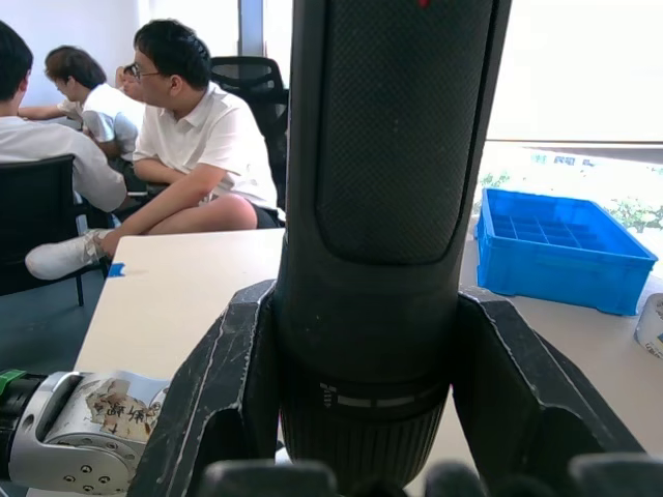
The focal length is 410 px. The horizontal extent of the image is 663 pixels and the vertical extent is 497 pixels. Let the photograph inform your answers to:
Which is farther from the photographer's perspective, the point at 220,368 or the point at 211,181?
the point at 211,181

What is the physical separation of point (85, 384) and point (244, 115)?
46.85 inches

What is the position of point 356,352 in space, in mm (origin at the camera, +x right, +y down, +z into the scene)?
(4, 19, 72)

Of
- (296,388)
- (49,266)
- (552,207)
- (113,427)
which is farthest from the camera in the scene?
(49,266)

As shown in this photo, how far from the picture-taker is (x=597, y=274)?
504mm

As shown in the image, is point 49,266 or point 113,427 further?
point 49,266

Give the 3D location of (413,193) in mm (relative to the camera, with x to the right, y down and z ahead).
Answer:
(12, -8, 62)

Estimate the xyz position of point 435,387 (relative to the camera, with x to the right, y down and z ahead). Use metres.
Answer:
(0.020, 0.027, 0.079)

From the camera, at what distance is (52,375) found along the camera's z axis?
8.74 inches

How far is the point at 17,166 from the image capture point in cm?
99.0

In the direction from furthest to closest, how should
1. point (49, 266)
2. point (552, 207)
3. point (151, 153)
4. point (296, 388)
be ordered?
point (151, 153)
point (49, 266)
point (552, 207)
point (296, 388)

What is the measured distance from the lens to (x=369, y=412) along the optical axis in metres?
0.08

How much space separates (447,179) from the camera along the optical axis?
0.06m

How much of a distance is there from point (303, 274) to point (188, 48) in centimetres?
129.8

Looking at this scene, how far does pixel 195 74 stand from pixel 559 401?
1340 millimetres

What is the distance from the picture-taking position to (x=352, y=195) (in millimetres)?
62

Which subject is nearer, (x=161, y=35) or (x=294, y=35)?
(x=294, y=35)

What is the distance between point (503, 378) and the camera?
2.52 inches

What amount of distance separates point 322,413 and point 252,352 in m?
0.02

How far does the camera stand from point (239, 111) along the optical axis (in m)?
1.27

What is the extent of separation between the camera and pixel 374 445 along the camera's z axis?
0.260 ft

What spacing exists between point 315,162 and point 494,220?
71.7 cm
